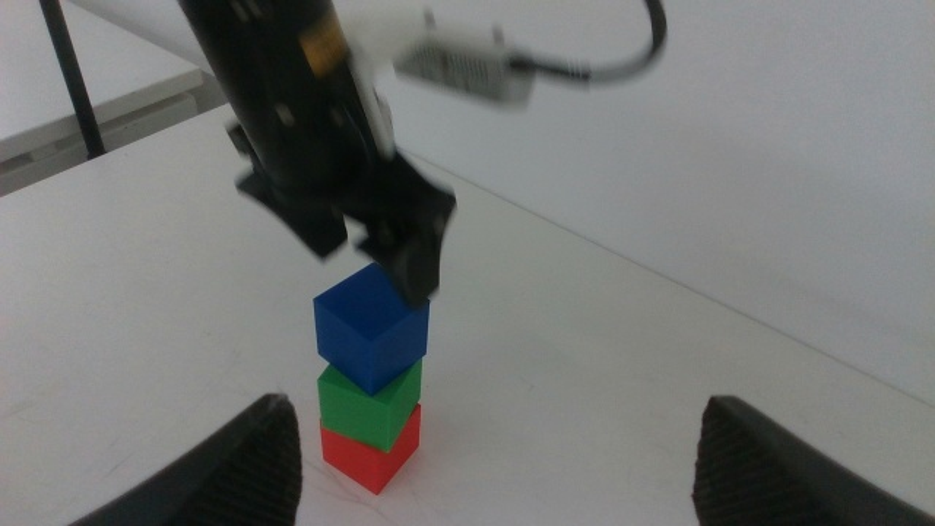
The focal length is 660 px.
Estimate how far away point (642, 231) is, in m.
0.659
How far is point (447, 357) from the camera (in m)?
0.560
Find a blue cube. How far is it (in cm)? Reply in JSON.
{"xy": [371, 329], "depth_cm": 37.8}
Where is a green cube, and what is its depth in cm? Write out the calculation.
Pixel: (365, 417)
Endpoints: (320, 410), (415, 405)
Size in the image = sqrt((415 - 320)^2 + (410 - 405)^2) = 95 px
True size ≈ 6.3 cm
Distance from the camera = focal length * true size / size in the image = 660 * 6.3 / 95 = 43.8 cm
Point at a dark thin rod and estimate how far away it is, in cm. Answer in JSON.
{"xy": [76, 82], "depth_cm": 74.9}
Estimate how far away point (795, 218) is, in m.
0.565
